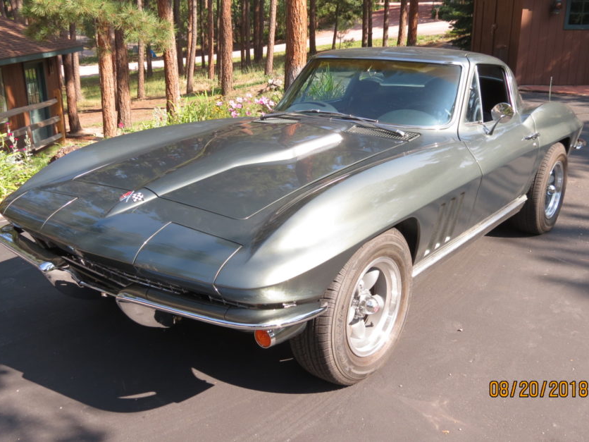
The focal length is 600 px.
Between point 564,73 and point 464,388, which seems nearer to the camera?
point 464,388

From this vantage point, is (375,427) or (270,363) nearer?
(375,427)

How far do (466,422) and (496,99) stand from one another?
9.91 ft

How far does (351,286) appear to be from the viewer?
2886mm

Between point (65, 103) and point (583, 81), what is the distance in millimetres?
24168

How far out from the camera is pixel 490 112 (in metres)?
4.76

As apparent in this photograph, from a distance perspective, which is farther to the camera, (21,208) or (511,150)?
(511,150)

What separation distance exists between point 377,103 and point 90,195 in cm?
206

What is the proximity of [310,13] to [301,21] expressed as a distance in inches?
1046

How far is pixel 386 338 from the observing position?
3337 mm

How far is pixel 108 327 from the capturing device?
3816 millimetres

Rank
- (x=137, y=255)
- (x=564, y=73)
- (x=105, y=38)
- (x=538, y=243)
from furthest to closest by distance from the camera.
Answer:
(x=564, y=73), (x=105, y=38), (x=538, y=243), (x=137, y=255)

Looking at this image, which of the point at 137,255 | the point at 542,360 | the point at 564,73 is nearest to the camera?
the point at 137,255

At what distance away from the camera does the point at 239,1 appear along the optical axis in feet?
146

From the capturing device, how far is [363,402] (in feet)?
10.0

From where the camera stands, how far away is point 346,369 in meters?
3.03

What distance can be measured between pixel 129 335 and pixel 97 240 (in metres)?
0.99

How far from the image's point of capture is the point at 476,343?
11.8ft

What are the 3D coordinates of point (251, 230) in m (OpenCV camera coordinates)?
(-0.20, 0.04, 2.79)

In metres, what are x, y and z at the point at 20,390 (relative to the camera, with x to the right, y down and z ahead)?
(-1.42, 0.88, 3.16)

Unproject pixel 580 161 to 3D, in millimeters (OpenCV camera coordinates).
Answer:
(3703, -767, 7802)

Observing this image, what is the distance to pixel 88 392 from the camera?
10.3ft

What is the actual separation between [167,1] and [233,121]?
9148 mm
